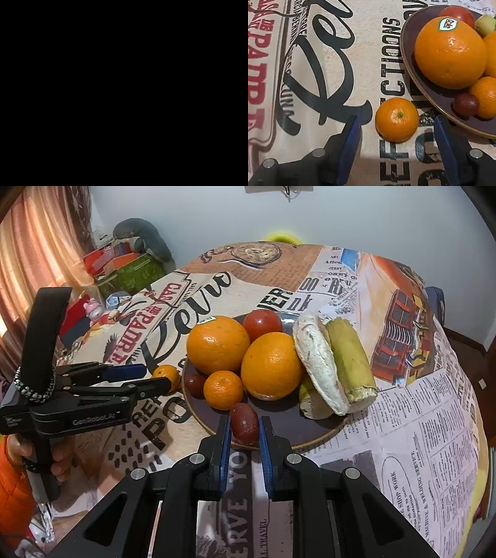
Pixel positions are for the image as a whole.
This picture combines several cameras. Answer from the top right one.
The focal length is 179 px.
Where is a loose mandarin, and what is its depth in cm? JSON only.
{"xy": [397, 119], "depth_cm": 12.4}
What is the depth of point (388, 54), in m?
0.187
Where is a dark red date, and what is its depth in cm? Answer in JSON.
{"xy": [466, 104], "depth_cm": 12.9}
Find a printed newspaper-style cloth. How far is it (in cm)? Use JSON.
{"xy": [311, 32], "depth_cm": 17.8}
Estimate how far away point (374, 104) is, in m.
0.152
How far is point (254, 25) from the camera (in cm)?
16.4
